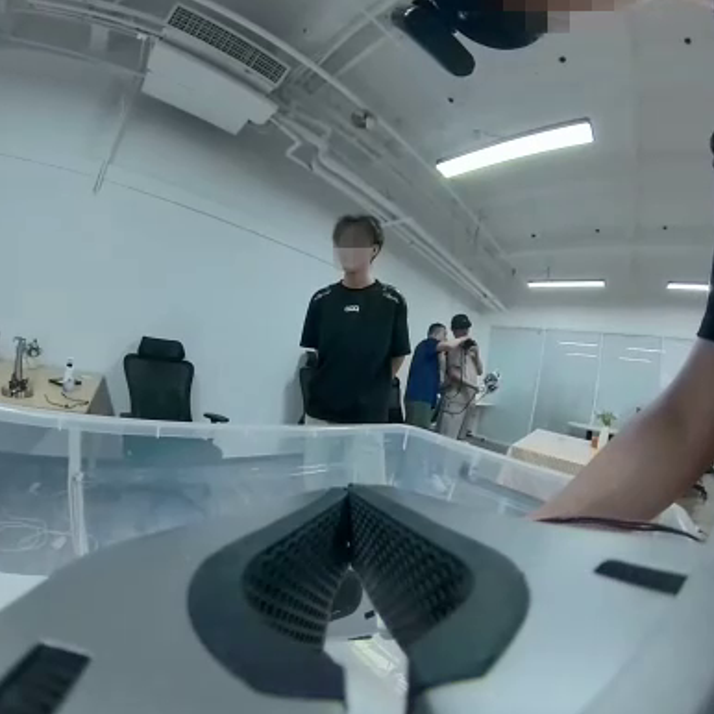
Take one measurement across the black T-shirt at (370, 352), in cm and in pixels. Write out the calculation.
True size ≈ 43.0 cm
Opposite edges: (317, 352), (407, 352)
Size in the image = 407 - 317 = 90 px
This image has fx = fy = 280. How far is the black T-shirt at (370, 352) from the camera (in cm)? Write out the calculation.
Distance = focal length · true size / size in the image = 280 · 43.0 / 90 = 133.8 cm
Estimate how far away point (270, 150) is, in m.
2.426
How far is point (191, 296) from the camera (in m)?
2.103
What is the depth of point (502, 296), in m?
5.660
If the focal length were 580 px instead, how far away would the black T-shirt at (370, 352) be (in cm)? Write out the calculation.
Distance = focal length · true size / size in the image = 580 · 43.0 / 90 = 277.1 cm
